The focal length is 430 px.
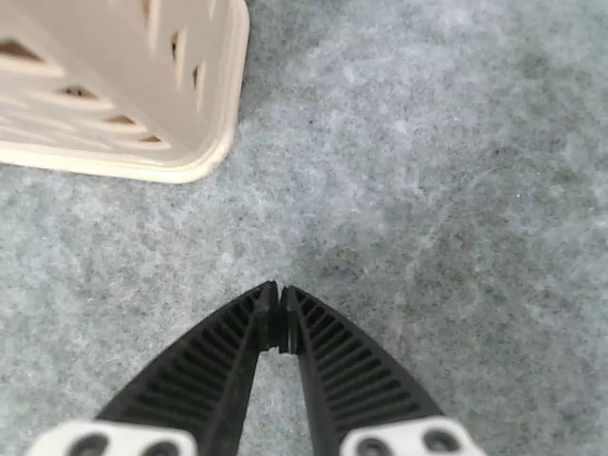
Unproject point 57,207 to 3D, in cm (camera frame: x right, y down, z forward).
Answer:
(-8.5, -0.7, 14.3)

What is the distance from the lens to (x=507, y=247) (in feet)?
0.44

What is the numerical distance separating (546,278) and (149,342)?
12.7 cm

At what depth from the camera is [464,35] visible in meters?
0.14

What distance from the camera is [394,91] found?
0.464 feet

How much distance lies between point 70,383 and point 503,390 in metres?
0.14

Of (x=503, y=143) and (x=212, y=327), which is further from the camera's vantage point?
(x=503, y=143)

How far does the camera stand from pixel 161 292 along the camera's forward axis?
0.14m

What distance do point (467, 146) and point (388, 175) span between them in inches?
1.07

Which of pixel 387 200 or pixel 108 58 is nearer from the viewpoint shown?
pixel 108 58

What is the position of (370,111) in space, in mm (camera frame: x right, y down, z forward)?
(19, -39, 141)

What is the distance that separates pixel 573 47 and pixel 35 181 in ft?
0.60

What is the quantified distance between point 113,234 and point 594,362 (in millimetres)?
157

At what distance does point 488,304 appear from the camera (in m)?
0.13

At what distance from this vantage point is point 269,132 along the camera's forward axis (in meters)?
0.14

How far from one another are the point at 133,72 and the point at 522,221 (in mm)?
117

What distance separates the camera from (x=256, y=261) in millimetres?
139

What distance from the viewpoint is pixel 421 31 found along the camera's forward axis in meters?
0.14

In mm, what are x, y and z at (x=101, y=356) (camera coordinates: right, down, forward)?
(-68, 41, 138)

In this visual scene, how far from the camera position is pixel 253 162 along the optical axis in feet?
0.46

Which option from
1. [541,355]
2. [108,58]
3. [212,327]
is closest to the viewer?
[108,58]

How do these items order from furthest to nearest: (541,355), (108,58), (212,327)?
(541,355), (212,327), (108,58)

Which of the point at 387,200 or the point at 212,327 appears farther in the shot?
the point at 387,200
